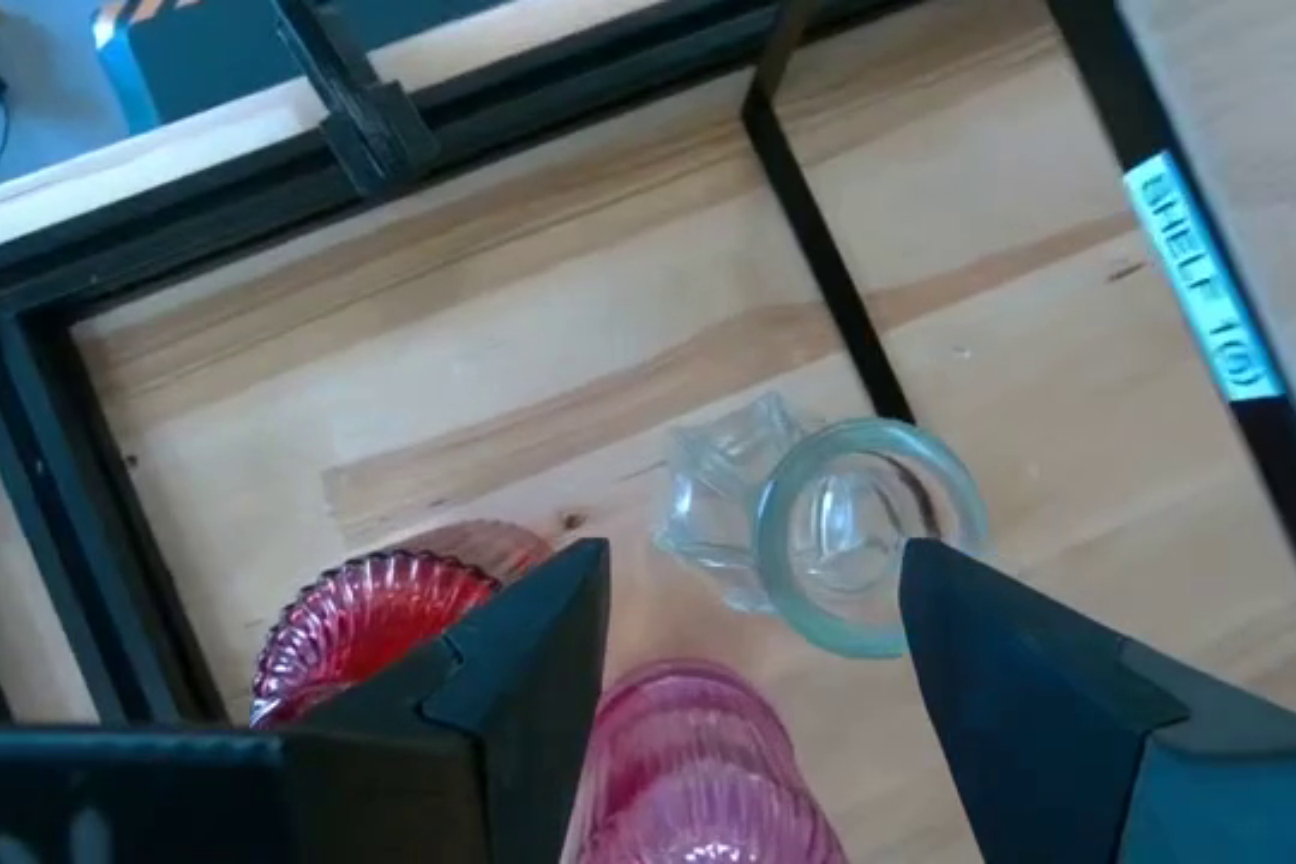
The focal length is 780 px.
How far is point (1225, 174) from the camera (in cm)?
10.2
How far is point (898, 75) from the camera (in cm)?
25.2
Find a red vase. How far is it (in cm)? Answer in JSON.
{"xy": [368, 630], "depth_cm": 14.0}
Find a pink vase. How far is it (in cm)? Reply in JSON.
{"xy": [692, 769], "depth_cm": 16.1}
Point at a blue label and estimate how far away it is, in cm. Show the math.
Location: (1194, 274)
Edge pixels: (1145, 162), (1257, 398)
Span in pixels = sqrt((1257 - 1145)**2 + (398 - 162)**2) = 261 px
True span ~ 3.6 cm
Depth = focal length * true span / span in pixels = 780 * 3.6 / 261 = 10.8 cm
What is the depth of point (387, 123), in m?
0.208
